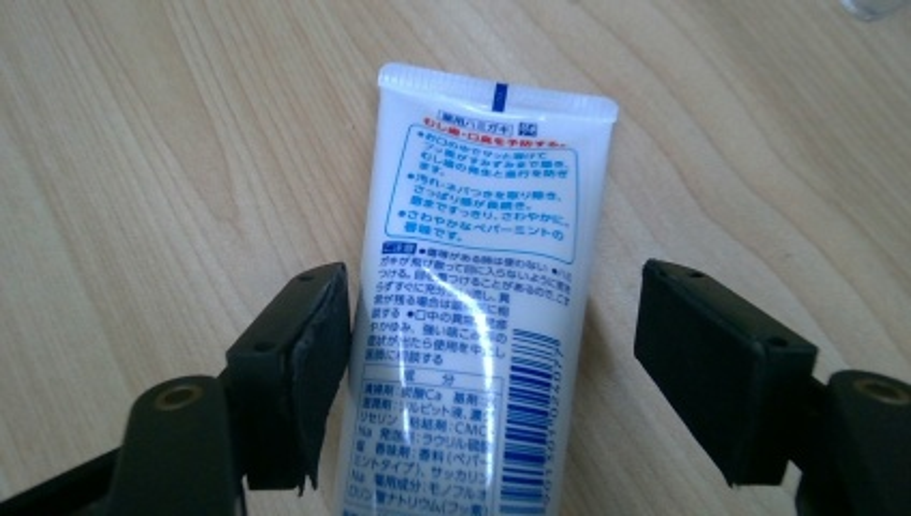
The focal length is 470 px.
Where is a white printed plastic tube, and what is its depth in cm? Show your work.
Pixel: (490, 155)
Endpoints: (361, 288), (583, 312)
Size in pixels = √((583 - 361)² + (312 - 288)²) = 223 px
Real size ≈ 4.8 cm
Depth = focal length · real size / size in pixels = 470 · 4.8 / 223 = 10.1 cm
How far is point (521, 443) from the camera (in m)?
0.083
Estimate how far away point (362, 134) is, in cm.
12.5
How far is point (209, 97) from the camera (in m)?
0.126
